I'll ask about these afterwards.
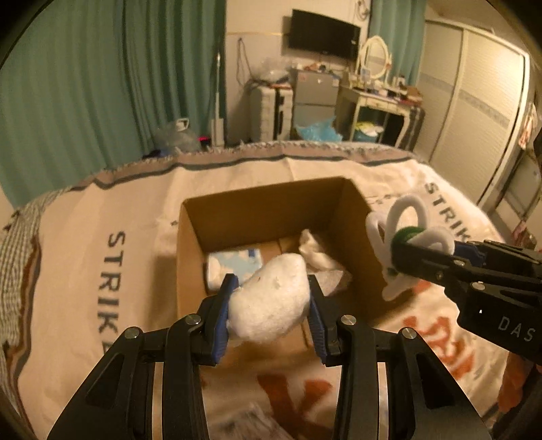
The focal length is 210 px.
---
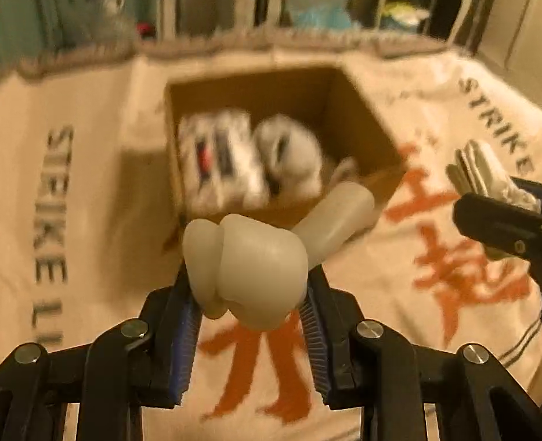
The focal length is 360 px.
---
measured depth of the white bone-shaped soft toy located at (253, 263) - 9.4 cm.
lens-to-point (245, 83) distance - 39.8 cm.
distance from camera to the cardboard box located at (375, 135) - 36.7 cm.
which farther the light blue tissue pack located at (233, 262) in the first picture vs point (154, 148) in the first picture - Point (154, 148) in the first picture.
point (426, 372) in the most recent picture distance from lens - 7.2 cm.
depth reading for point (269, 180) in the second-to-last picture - 40.5 cm.
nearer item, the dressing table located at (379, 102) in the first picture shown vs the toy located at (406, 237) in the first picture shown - The toy.
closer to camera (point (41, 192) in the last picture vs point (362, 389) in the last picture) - Point (362, 389) in the last picture.
